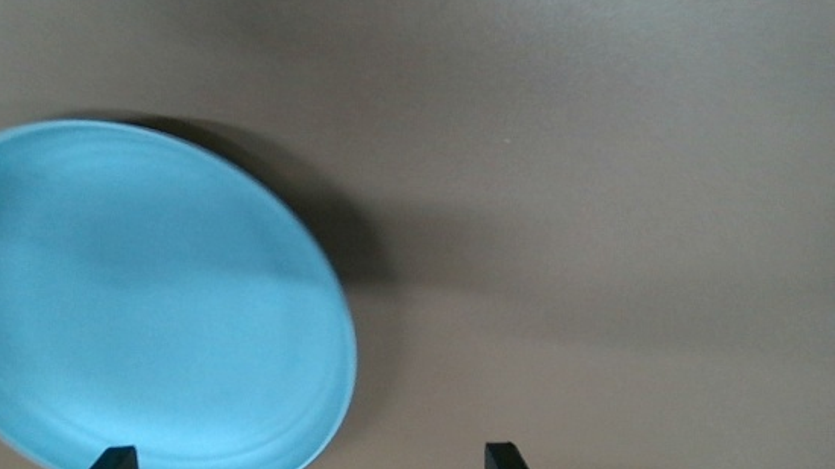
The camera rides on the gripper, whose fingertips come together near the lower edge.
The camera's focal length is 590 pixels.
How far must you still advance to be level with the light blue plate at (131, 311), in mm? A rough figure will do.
121
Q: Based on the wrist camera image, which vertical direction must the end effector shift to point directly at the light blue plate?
up
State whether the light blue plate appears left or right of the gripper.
left
